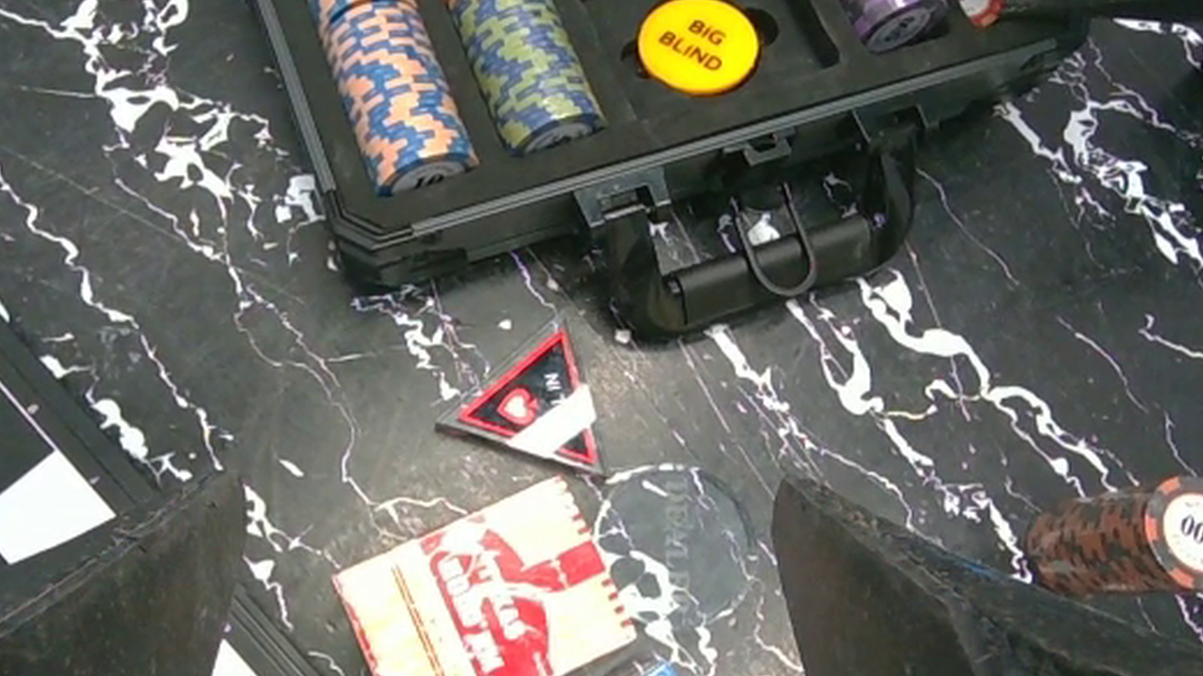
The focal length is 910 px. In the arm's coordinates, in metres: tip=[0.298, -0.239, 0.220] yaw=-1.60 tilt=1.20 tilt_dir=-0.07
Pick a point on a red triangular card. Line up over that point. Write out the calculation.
Red triangular card: pixel (533, 403)
Spot straight below the gripper: (456, 601)
Error right in the image ≈ 0.028 m
Error up in the image ≈ 0.078 m
Image right, in the arm's axes = (cos(yaw), sin(yaw)) = (cos(-1.60), sin(-1.60)) = (-0.029, -1.000)
Image up, in the arm's axes = (-sin(yaw), cos(yaw)) = (1.000, -0.029)
Move = error right × image right + error up × image up = 0.028 × (-0.029, -1.000) + 0.078 × (1.000, -0.029) = (0.077, -0.030) m
New position = tip + move = (0.298, -0.239) + (0.077, -0.030) = (0.375, -0.269) m
Distance to move = √(0.077² + (-0.030)²) = 0.083 m
Lined up before moving (within 0.02 m)? 0.083 ≥ 0.02, so no
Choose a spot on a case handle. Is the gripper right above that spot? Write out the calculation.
Case handle: pixel (662, 304)
Spot straight below the gripper: (456, 601)
Error right in the image ≈ 0.077 m
Error up in the image ≈ 0.116 m
Image right, in the arm's axes = (cos(yaw), sin(yaw)) = (cos(-1.60), sin(-1.60)) = (-0.029, -1.000)
Image up, in the arm's axes = (-sin(yaw), cos(yaw)) = (1.000, -0.029)
Move = error right × image right + error up × image up = 0.077 × (-0.029, -1.000) + 0.116 × (1.000, -0.029) = (0.114, -0.080) m
New position = tip + move = (0.298, -0.239) + (0.114, -0.080) = (0.412, -0.319) m
Distance to move = √(0.114² + (-0.080)²) = 0.139 m
Lined up (within 0.02 m)? 0.139 ≥ 0.02, so no
